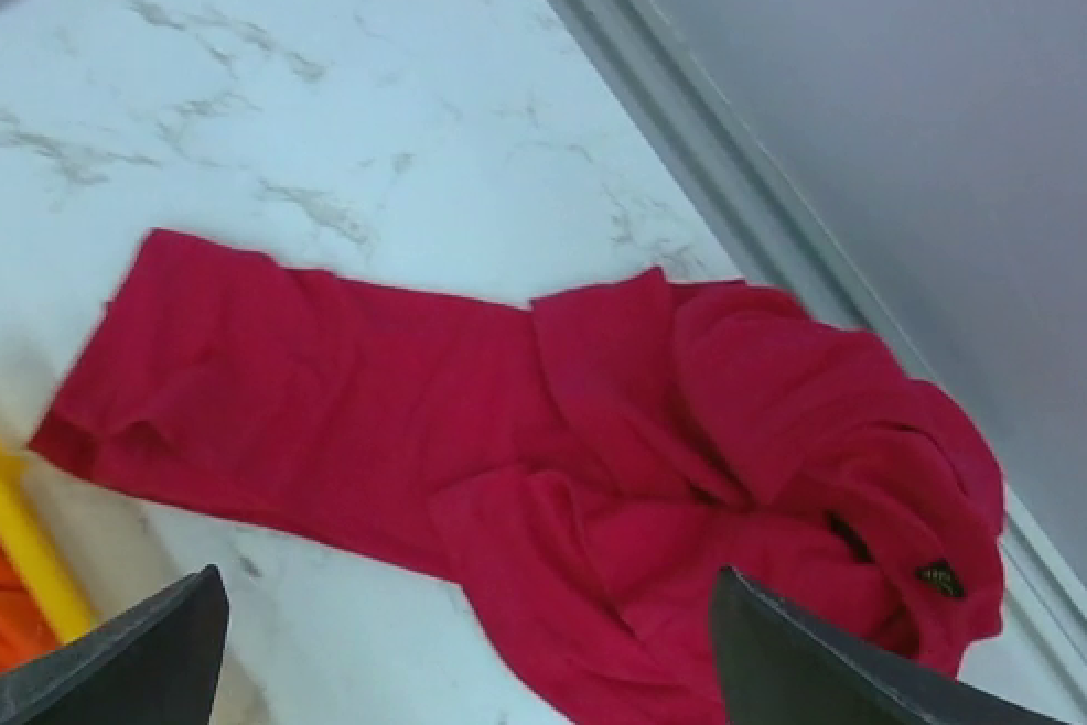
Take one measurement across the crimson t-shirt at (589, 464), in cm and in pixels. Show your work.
Real size ≈ 41.2 cm
Opposite edges: (148, 236), (960, 657)
Apparent size = √((960 - 148)² + (657 - 236)²) = 915 px
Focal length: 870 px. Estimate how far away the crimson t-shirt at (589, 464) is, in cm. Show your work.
Depth = focal length · real size / apparent size = 870 · 41.2 / 915 = 39.2 cm
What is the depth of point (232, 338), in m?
0.418
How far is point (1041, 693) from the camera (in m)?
0.385
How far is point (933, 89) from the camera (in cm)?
34.8
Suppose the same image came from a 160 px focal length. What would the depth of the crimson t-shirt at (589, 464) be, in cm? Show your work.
Depth = focal length · real size / apparent size = 160 · 41.2 / 915 = 7.2 cm
